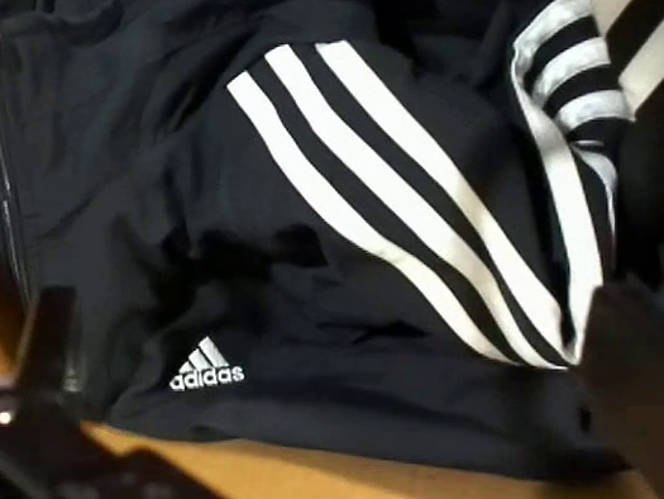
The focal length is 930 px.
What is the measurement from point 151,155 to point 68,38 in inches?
2.24

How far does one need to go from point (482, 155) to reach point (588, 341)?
161mm

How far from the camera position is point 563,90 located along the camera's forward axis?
351 mm

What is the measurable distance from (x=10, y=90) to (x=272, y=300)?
16.0cm

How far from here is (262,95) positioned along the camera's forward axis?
1.187ft

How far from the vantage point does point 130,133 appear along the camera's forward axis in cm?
36.4

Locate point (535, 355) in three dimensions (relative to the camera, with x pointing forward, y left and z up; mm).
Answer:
(331, -67, -36)

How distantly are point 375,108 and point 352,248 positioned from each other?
0.169 ft

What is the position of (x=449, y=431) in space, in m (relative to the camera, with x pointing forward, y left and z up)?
(0.344, -0.040, -0.065)

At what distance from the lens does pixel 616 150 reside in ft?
1.09

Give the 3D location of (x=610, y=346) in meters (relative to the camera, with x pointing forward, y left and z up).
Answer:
(0.163, -0.045, -0.016)

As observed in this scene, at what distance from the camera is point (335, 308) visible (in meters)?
0.41

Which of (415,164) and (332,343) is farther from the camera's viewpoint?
(332,343)

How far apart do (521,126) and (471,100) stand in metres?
0.02

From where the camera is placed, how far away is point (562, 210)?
0.32 meters

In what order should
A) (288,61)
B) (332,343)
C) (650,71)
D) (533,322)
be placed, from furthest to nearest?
(332,343)
(288,61)
(533,322)
(650,71)

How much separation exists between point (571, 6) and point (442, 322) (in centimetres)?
11.8

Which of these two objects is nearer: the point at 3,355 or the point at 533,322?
the point at 533,322

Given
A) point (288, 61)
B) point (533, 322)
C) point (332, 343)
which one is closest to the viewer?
point (533, 322)

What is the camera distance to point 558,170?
0.33 meters

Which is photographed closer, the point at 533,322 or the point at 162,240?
the point at 533,322

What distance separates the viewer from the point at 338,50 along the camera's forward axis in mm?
348

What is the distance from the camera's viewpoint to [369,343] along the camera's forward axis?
411 mm
